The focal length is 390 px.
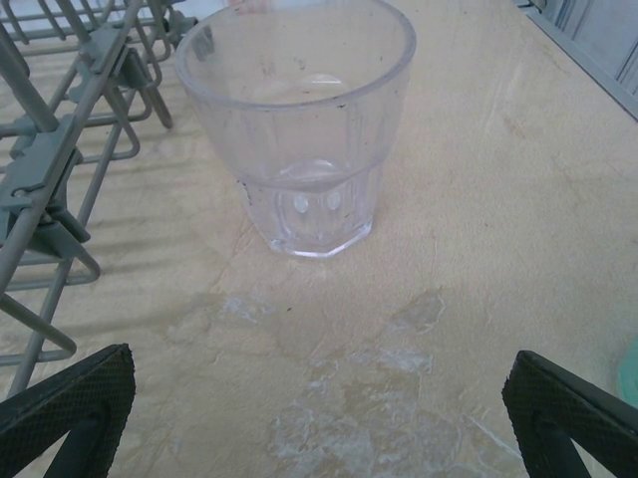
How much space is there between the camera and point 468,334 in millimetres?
160

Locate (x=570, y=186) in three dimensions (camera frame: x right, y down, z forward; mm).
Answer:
(134, -26, 205)

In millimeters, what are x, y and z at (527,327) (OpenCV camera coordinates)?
(87, 37, 160)

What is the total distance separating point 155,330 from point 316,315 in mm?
71

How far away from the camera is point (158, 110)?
0.246m

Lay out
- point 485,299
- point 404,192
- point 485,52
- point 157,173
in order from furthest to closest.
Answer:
point 485,52 > point 157,173 > point 404,192 > point 485,299

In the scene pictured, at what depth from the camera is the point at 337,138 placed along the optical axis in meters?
0.126

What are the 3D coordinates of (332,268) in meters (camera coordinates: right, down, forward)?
(0.007, 0.015, 0.184)

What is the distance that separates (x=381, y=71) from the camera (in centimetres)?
15.8

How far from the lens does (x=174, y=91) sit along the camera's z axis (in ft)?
0.946

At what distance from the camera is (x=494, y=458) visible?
0.435ft

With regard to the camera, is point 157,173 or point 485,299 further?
point 157,173

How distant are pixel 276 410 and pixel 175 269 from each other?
8.4 cm

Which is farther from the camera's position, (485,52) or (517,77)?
(485,52)

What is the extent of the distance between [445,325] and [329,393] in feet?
0.182

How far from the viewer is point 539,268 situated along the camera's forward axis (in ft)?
0.578

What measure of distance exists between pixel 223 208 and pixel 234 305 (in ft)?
0.198

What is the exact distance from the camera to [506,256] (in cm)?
18.1

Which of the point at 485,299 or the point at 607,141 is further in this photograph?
the point at 607,141

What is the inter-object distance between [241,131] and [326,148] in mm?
28

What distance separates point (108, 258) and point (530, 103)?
0.267 meters

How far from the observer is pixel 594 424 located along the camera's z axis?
0.221 feet

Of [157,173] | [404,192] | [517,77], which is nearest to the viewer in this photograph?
[404,192]
